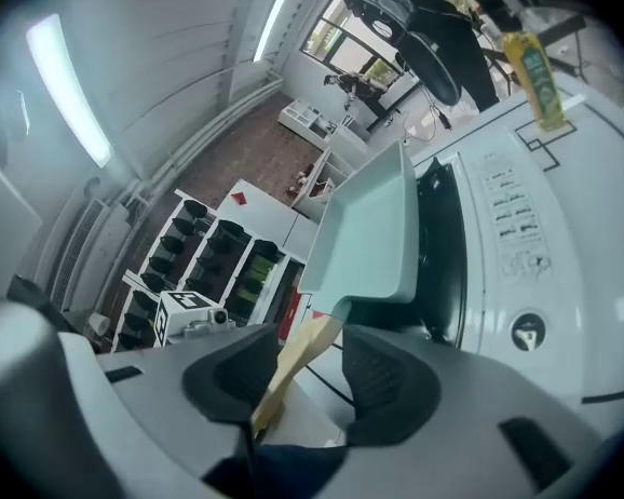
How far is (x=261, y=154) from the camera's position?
2.59 m

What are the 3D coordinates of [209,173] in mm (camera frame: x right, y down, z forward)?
(-1585, -1184, 2144)

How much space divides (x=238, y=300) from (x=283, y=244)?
0.82 meters

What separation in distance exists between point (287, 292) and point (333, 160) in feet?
7.53

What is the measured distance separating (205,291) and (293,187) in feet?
6.83

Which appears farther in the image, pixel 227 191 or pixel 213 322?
pixel 227 191

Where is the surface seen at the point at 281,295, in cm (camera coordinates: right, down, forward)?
(-41.3, 62.1, 213.6)

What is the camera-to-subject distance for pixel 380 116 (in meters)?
2.62

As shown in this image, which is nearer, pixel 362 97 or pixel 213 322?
pixel 213 322

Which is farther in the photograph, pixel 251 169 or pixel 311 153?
pixel 311 153

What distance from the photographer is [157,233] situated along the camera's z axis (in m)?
1.69

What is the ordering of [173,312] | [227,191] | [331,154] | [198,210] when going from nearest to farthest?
1. [173,312]
2. [198,210]
3. [227,191]
4. [331,154]

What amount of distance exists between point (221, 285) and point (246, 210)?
87.9 centimetres

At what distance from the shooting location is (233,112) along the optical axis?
2.16 m

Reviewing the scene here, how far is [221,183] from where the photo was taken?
2.21m

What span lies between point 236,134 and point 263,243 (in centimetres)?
232.0

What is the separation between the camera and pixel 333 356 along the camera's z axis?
27.6 cm

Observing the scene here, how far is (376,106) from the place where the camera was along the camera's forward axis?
2473mm

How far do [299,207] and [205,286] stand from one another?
1.72 meters

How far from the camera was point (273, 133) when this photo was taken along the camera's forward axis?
277.5 cm

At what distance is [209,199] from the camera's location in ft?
6.89

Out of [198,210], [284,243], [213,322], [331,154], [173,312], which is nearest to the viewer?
[173,312]

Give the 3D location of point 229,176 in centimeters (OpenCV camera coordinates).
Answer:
(-130.7, -115.5, 228.3)
